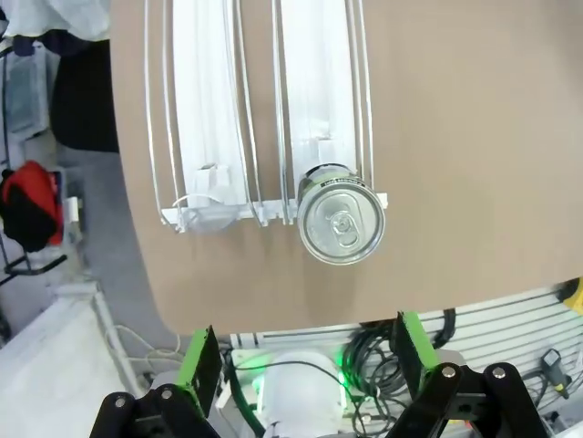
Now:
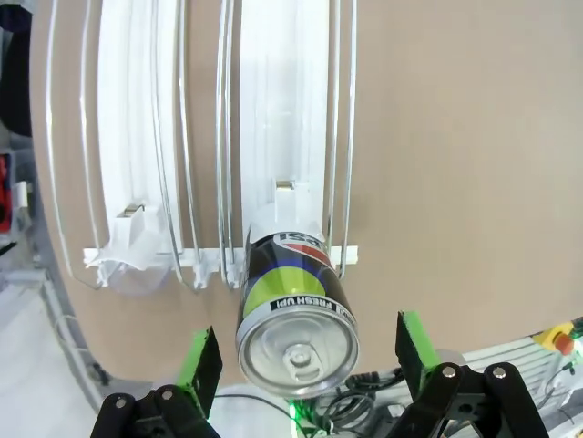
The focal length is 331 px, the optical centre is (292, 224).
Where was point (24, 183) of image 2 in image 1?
[75, 199]
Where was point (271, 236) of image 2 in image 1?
[318, 167]
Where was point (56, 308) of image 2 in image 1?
[106, 319]
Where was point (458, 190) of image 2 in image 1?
[464, 143]
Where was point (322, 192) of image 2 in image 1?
[355, 149]
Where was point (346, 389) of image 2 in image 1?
[391, 354]
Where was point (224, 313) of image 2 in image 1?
[281, 258]
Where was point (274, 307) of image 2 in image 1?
[323, 186]
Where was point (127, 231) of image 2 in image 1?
[207, 179]
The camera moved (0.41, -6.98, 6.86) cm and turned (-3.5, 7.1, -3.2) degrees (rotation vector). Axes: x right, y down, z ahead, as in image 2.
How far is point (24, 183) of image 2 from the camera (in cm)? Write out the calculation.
Same point in image 1: (75, 199)
Lens distortion: too large to triangulate
Estimated depth ≈ 98.0 cm
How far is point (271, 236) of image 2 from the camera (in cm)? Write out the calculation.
Same point in image 1: (318, 167)
Lens distortion: small
Without the rotation = (318, 167) rotated by (3.5, -7.1, 3.2) degrees = (281, 147)
Parallax in y = 147 - 236 = -89 px
Pixels from centre = 147 - 224 = -77 px
Depth = (focal length × move down - pixels from centre × move ahead) / parallax = (331 × (-6.98) - (-77) × 6.86) / (-89) = (-2310.38 - (-528.22)) / (-89) = -1782.16 / (-89) = 20.0 cm
